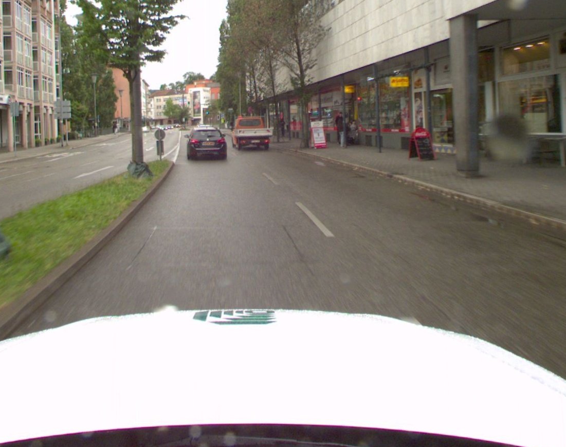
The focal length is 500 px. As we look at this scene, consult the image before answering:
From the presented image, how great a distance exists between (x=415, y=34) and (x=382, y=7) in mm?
3117

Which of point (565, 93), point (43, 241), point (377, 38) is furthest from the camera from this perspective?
point (377, 38)

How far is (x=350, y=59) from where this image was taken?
913 inches

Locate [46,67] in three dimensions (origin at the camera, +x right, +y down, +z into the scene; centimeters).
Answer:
(-2346, -1488, 4524)

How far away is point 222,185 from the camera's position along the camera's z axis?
41.4ft

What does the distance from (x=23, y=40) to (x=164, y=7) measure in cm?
3344

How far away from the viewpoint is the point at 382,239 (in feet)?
22.3

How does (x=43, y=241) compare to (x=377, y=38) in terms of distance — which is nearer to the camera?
(x=43, y=241)

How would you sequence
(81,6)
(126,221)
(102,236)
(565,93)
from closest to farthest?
(102,236) → (126,221) → (81,6) → (565,93)

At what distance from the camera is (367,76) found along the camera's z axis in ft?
85.0

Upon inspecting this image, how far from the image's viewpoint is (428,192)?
1142cm

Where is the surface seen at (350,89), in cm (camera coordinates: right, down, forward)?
(400, -792, 2961)

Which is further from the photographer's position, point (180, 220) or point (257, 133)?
point (257, 133)

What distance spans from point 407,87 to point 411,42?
14.8 feet

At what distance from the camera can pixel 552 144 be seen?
1490cm

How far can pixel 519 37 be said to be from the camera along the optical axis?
15.8 metres

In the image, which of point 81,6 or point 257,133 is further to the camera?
point 257,133

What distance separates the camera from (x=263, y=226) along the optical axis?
760 cm

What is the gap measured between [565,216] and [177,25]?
9740mm

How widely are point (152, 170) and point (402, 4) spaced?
10.9 meters

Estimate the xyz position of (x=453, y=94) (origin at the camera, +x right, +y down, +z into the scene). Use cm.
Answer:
(414, -316, 1243)

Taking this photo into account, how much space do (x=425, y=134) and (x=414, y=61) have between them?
211 inches

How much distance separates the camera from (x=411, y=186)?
12217 millimetres
